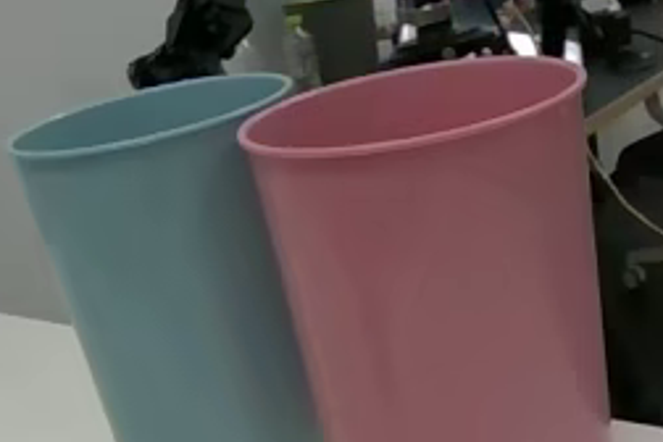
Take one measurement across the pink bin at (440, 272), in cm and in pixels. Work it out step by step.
True size ~ 14.0 cm
Edge pixels: (301, 345), (594, 296)
Size in pixels = sqrt((594 - 301)**2 + (345 - 296)**2) = 297 px
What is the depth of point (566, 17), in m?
1.14
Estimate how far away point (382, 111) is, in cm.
55.9
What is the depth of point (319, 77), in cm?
217.9
